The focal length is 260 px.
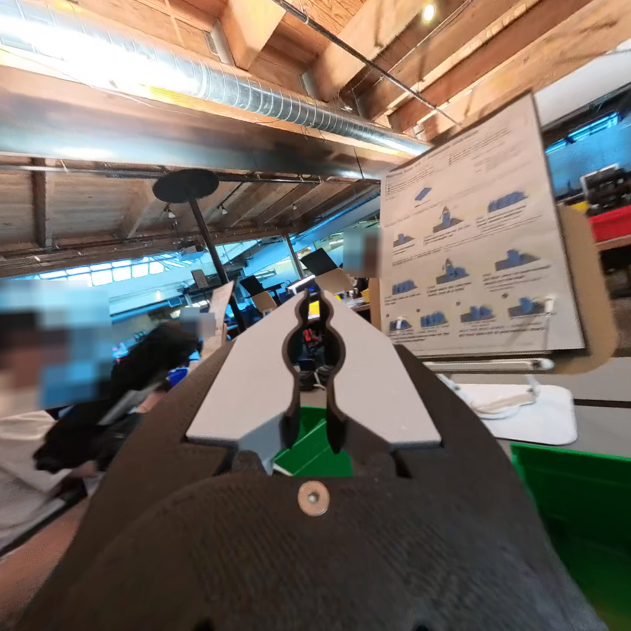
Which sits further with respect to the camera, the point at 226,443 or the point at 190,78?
the point at 190,78

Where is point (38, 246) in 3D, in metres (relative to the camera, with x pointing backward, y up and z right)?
(-4.786, 1.245, -5.000)

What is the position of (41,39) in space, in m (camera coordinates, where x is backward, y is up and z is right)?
(-1.332, 1.387, -1.377)

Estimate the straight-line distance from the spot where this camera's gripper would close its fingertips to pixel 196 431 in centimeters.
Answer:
10.2

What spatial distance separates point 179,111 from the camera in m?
2.340

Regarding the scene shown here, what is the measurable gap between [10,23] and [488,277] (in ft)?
7.572

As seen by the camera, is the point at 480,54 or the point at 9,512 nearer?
the point at 9,512

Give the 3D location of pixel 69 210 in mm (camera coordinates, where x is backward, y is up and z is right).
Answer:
(-4187, 1666, -3896)

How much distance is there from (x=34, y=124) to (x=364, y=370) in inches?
104.25

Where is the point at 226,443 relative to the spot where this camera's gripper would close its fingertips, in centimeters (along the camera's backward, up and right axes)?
(8.9, -4.5, -2.1)

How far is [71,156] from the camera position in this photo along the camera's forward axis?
5.800 ft

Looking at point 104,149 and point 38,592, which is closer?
point 38,592

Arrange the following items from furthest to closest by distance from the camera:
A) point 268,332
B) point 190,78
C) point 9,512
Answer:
point 190,78 → point 9,512 → point 268,332

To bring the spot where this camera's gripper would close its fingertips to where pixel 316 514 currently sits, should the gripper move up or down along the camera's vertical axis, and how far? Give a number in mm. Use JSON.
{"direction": "down", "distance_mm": 52}

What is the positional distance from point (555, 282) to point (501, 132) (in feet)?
0.973

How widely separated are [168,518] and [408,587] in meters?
0.041

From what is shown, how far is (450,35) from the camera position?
3.230m

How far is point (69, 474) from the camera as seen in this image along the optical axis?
77.8cm

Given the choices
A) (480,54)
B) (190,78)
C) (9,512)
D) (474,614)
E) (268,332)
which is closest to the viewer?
(474,614)

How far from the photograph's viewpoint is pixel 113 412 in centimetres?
17.8

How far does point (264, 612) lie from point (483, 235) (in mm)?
509

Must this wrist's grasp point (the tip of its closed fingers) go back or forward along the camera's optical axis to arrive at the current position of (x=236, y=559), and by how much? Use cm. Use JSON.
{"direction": "back", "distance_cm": 11.0}

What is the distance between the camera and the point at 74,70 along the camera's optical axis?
5.618ft

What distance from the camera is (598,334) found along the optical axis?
1.069 feet

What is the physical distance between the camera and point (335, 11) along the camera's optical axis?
2602 mm

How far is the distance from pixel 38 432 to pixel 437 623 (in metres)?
1.076

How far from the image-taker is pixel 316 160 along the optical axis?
3.584m
